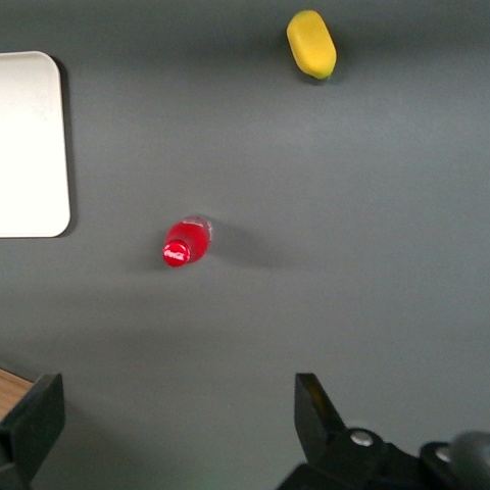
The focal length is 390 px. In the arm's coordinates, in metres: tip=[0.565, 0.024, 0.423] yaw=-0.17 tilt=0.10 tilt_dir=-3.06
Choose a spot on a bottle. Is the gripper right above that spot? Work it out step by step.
Bottle: pixel (189, 237)
Where the gripper would land: (221, 237)
Error right in the image ≈ -0.029 m
Error up in the image ≈ 0.019 m
Image right, in the arm's axes = (cos(yaw), sin(yaw)) = (cos(-0.17), sin(-0.17)) = (0.986, -0.169)
Image up, in the arm's axes = (-sin(yaw), cos(yaw)) = (0.169, 0.986)
Move = error right × image right + error up × image up = -0.029 × (0.986, -0.169) + 0.019 × (0.169, 0.986) = (-0.025, 0.024) m
Goal = tip + move = (0.565, 0.024) + (-0.025, 0.024) = (0.540, 0.048) m
Length of the move = √((-0.025)² + 0.024²) = 0.035 m
Lined up (within 0.02 m)? 0.035 ≥ 0.02, so no
